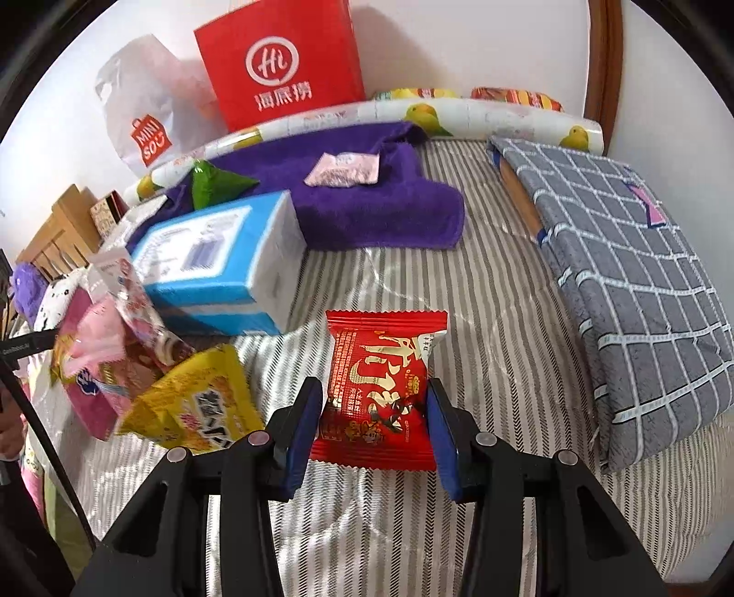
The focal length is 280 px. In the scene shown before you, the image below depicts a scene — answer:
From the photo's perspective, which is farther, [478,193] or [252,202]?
[478,193]

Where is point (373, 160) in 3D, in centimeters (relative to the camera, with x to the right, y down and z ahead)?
(0.1, -16.1, 26.9)

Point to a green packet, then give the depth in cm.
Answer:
(211, 183), 26.6 cm

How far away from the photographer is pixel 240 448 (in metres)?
0.069

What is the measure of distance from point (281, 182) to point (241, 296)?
0.731 ft

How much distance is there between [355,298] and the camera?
192 mm

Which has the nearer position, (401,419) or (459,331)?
(401,419)

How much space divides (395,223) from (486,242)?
0.076 m

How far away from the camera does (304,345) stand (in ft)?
0.577

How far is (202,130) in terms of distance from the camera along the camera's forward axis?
1.142 ft

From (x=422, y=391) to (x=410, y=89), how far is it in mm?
467

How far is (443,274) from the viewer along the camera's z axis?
196 mm

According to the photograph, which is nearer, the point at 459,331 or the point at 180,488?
the point at 180,488

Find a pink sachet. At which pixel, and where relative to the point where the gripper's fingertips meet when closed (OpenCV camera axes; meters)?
(343, 170), offset (-0.031, -0.182, 0.135)

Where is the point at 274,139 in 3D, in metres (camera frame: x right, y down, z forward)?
(-0.138, -0.243, 0.327)

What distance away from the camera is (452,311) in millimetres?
178

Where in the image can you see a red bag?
(280,64)

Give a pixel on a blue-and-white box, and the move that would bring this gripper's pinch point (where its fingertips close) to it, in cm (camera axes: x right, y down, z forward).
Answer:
[220,261], offset (-9.1, -6.7, 1.8)

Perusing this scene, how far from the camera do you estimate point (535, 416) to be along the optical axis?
0.131 m

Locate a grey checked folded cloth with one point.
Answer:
[633, 284]

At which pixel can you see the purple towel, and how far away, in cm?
[367,206], 19.5 cm

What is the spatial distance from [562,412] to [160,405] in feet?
0.715

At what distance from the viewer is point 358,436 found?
100 millimetres
